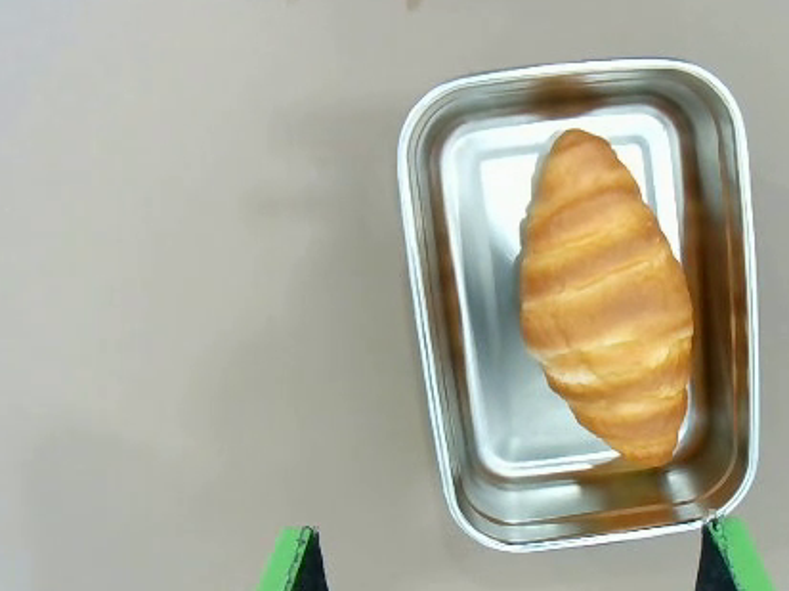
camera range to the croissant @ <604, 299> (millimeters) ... 258
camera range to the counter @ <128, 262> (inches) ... 11.8
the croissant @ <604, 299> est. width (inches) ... 2.7
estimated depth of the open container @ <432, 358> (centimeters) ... 26.1
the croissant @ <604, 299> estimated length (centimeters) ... 12.6
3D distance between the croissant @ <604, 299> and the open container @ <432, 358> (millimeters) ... 69
